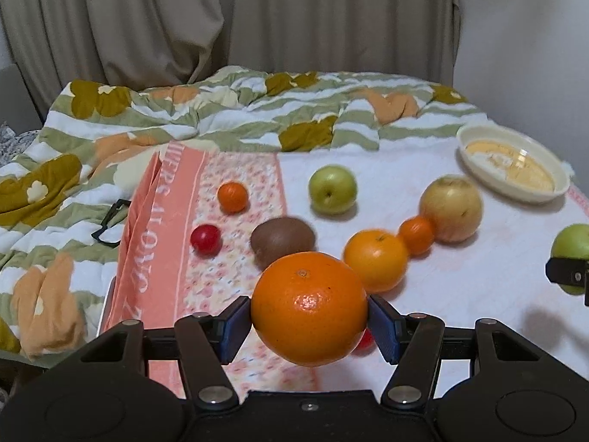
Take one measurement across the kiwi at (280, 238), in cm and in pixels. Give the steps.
Real size ~ 5.8 cm
Edges: (252, 249), (311, 227)
Size in pixels = sqrt((311 - 252)**2 + (249 - 227)**2) = 63 px
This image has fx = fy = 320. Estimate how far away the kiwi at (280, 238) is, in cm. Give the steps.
Distance = focal length * real size / size in pixels = 320 * 5.8 / 63 = 29.5 cm
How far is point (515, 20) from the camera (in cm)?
83.3
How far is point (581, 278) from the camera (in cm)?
13.8
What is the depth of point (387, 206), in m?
0.370
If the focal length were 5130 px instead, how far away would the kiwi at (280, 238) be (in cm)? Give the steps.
Distance = focal length * real size / size in pixels = 5130 * 5.8 / 63 = 472.3 cm
